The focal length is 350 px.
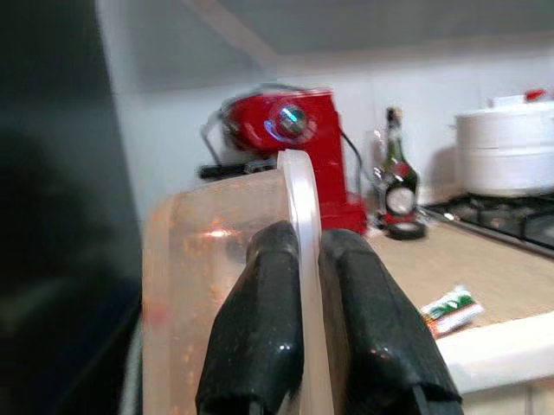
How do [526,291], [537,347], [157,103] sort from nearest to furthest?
[537,347] < [526,291] < [157,103]

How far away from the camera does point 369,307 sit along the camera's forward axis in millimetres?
63

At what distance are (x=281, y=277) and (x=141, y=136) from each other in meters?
0.808

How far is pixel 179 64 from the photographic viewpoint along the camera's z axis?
2.629 ft

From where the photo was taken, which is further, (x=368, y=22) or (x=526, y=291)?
(x=368, y=22)

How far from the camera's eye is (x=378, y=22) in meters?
0.820

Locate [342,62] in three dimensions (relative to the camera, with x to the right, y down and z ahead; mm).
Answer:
(149, -340, 827)

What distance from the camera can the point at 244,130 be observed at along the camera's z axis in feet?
2.033

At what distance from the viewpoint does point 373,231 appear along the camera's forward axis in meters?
0.710

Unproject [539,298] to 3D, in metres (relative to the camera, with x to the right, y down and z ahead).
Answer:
(0.290, 0.102, 0.389)

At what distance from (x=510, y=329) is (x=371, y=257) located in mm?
354

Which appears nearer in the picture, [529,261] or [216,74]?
[529,261]

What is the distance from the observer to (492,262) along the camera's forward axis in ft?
1.630

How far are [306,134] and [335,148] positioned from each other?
0.203ft

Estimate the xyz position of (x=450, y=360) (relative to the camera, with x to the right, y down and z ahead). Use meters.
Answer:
(0.155, 0.139, 0.315)

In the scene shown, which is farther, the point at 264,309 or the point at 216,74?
the point at 216,74

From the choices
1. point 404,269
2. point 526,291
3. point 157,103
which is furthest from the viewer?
point 157,103

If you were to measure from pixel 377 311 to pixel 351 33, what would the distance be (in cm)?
88.0

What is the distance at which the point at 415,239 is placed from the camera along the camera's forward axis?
0.634 metres

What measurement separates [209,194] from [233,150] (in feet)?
2.279

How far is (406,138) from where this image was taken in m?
0.877

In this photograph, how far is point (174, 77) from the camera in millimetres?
802

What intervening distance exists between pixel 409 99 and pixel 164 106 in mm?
585
